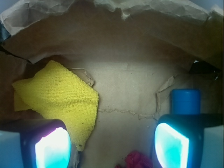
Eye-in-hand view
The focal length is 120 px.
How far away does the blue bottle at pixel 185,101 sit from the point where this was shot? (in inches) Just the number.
4.6
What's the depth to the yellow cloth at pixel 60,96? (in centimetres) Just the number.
12.9
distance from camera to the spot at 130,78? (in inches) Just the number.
5.8
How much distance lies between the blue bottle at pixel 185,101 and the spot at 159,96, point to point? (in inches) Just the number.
1.2
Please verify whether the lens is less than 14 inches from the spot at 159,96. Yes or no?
Yes
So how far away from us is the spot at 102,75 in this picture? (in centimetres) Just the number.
15.0
